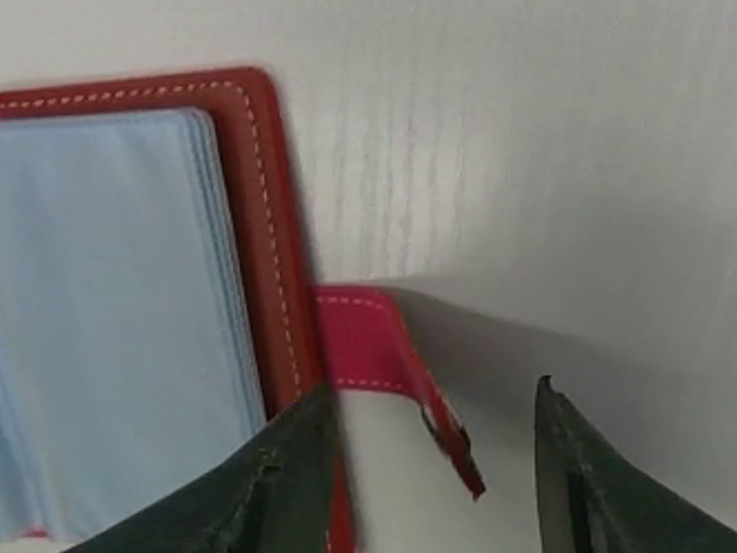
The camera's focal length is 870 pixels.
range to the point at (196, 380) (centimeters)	17.8
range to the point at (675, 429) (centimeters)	14.8
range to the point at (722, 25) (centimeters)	12.5
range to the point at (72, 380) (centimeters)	18.9
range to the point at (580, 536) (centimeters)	8.4
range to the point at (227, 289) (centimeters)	17.0
